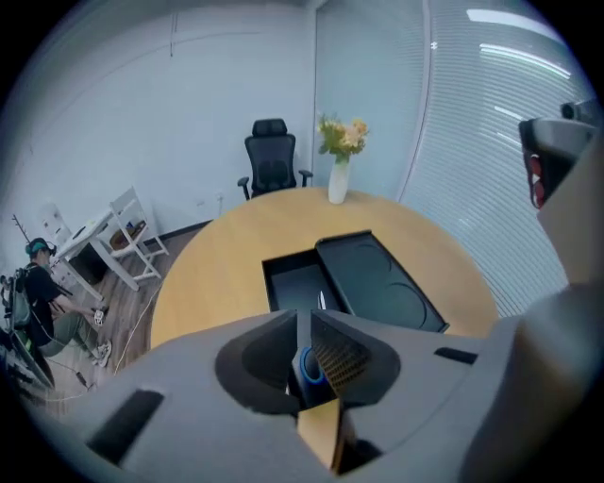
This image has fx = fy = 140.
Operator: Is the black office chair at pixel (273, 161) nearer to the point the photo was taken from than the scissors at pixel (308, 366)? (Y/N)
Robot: N
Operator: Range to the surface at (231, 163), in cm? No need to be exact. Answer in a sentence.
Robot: The surface at (231, 163) lies at roughly 142 cm from the camera.
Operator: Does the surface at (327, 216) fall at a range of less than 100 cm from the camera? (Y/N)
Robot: Y
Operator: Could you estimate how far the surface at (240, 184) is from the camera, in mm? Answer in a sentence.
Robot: The depth of the surface at (240, 184) is 1078 mm.
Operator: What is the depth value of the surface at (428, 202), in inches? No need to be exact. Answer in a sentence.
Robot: The distance between the lens and the surface at (428, 202) is 24 in.
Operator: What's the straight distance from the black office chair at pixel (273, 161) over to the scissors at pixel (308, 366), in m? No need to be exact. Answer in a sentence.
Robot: The real-world distance between the black office chair at pixel (273, 161) and the scissors at pixel (308, 366) is approximately 1.62 m.
